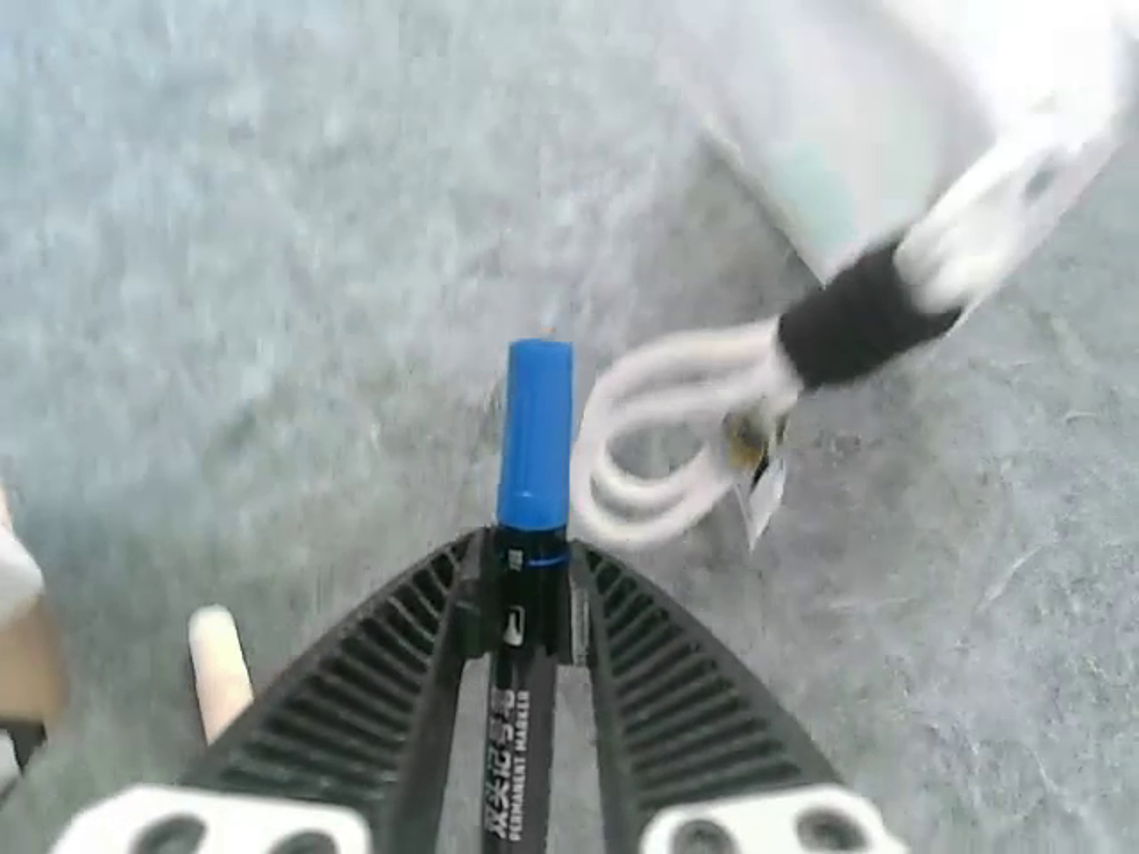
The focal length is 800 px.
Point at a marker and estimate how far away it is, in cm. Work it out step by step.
Position in the image: (534, 427)
Opposite edges: (500, 596), (566, 598)
Span in pixels = sqrt((566 - 500)**2 + (598 - 596)**2) = 66 px
Real span ~ 1.0 cm
Depth = focal length * real span / span in pixels = 800 * 1.0 / 66 = 12.1 cm
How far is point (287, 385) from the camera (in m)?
0.248
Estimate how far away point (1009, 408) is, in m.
0.295
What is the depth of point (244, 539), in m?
0.228
